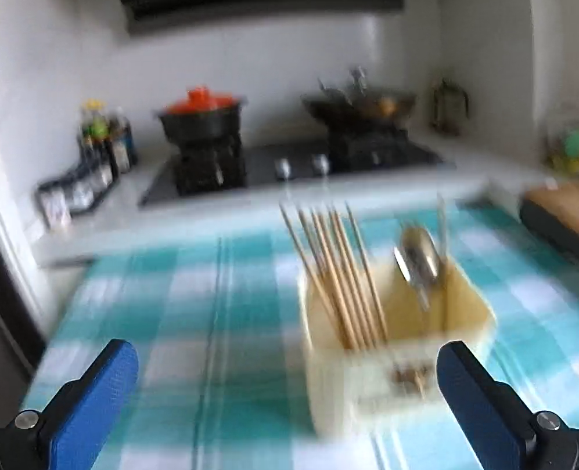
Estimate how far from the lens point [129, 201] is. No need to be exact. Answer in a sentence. By my estimate, point [129, 201] is 81 cm from the camera.
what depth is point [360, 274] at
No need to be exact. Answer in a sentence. Relative to the camera, point [360, 274] sits at a depth of 36 cm.
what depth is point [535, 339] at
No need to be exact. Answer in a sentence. Measured from the camera, point [535, 339] is 38 cm away.
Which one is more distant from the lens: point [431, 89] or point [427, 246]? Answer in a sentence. Checking point [431, 89] against point [427, 246], the farther from the camera turns out to be point [431, 89].
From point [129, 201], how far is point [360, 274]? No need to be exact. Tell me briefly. Straight-line distance, point [129, 201] to point [360, 274]: 66 cm.
